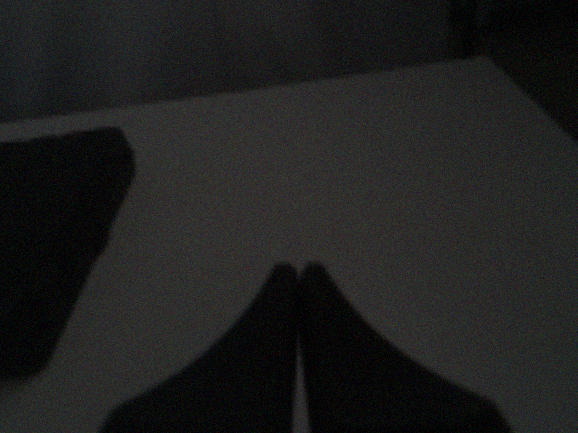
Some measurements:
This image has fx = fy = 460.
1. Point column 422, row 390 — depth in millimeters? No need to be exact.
~62 millimeters.
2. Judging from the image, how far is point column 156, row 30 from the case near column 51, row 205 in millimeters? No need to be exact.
~482 millimeters.
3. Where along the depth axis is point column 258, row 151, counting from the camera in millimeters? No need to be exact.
~521 millimeters.
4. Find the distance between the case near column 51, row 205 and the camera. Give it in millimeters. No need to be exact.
~376 millimeters.
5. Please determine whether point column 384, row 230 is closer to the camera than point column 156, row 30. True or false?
True.
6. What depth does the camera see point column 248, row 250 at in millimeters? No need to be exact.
~394 millimeters.
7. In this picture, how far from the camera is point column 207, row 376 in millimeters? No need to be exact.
~67 millimeters.
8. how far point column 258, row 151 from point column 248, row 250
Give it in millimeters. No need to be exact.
~165 millimeters.
